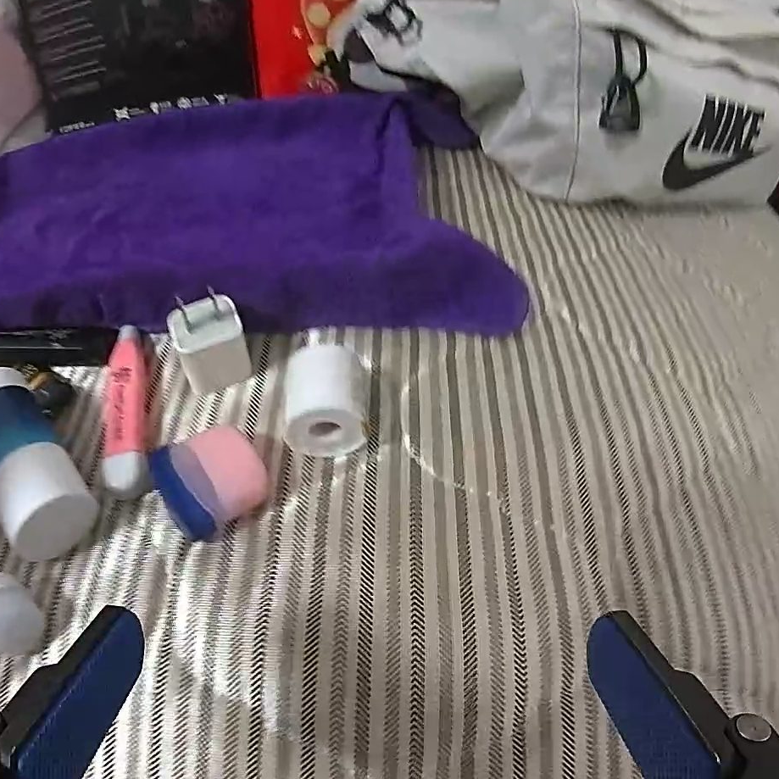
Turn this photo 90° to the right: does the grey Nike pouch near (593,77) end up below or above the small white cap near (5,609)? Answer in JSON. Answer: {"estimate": "below"}
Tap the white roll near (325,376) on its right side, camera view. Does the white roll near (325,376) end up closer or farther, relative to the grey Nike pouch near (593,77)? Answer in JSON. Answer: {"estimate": "farther"}
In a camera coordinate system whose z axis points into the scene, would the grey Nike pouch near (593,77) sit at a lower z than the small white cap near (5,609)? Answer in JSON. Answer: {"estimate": "no"}
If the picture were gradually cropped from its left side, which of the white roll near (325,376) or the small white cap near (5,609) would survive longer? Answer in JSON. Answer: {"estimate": "the white roll"}
